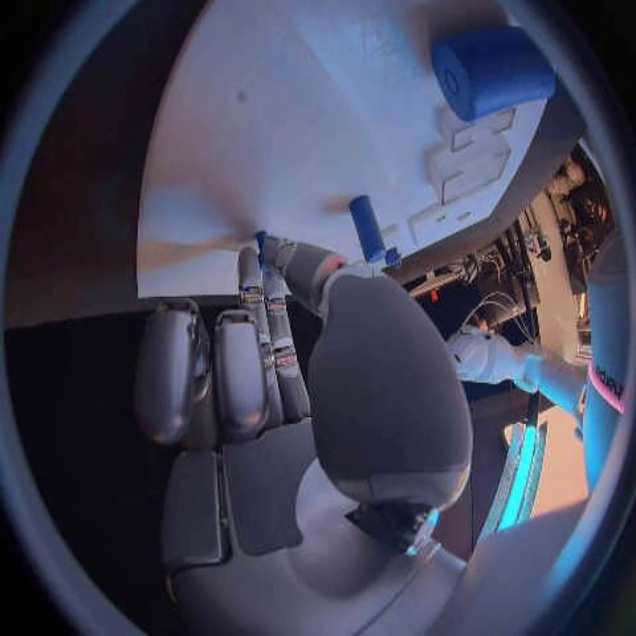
* **distance the spot at pixel [302, 153] to the peg at [365, 225]:** 57 mm
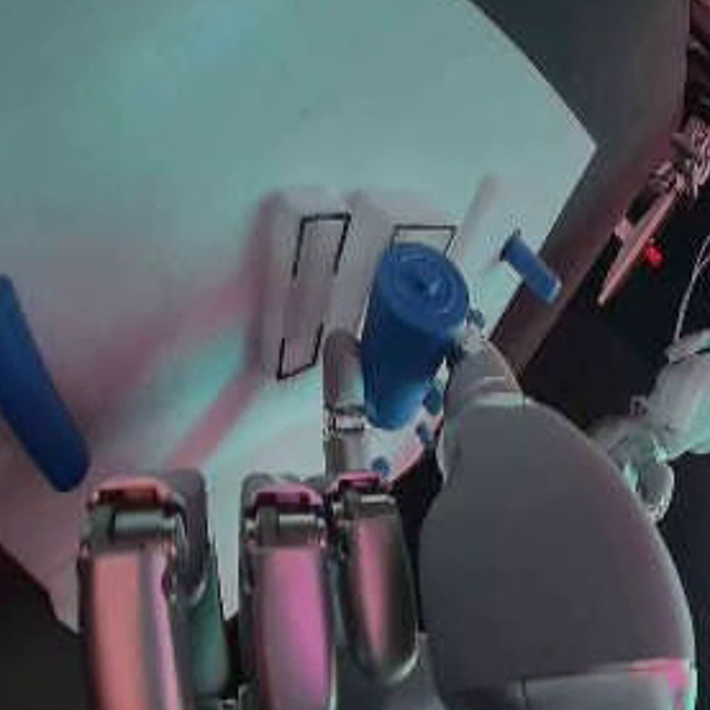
* **distance the spot at pixel [203, 408] to the spot at pixel [452, 183]:** 134 mm
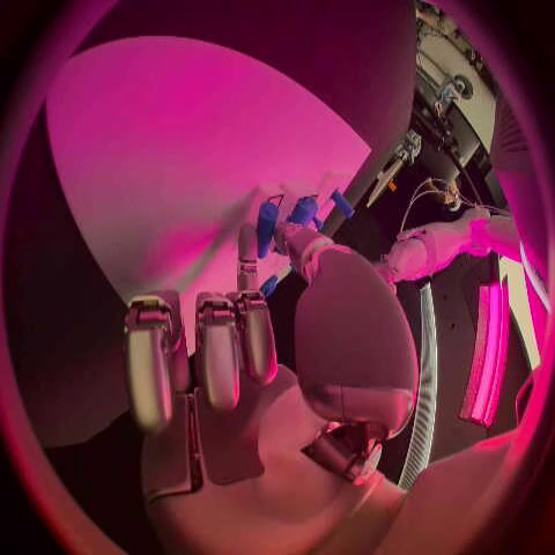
* **distance the spot at pixel [398, 252] to the board at [162, 152]:** 485 mm
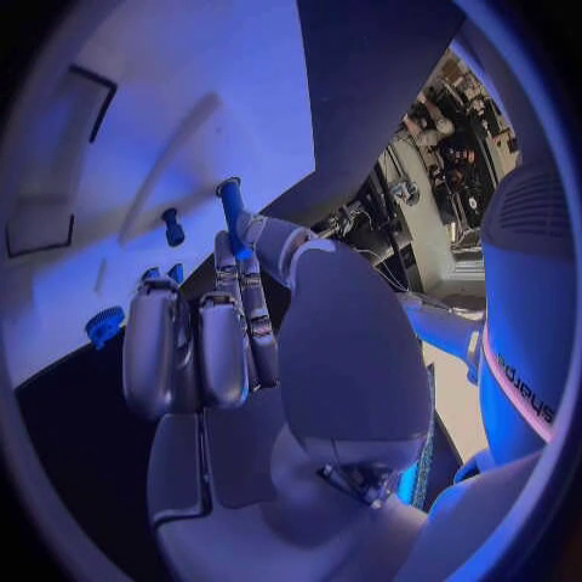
* **distance the blue peg at [232, 210] to the spot at pixel [353, 119]:** 150 mm
